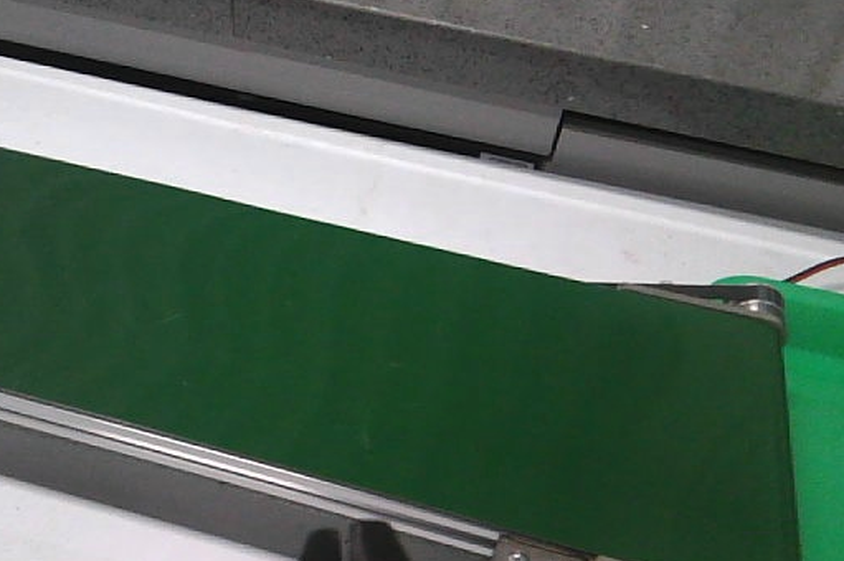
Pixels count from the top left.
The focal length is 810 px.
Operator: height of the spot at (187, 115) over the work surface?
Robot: approximately 0 mm
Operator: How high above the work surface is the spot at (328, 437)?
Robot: approximately 67 mm
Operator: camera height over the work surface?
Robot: approximately 331 mm
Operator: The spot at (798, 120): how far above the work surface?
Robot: approximately 80 mm
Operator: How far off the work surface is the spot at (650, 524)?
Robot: approximately 68 mm
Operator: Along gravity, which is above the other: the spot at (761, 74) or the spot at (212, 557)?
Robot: the spot at (761, 74)
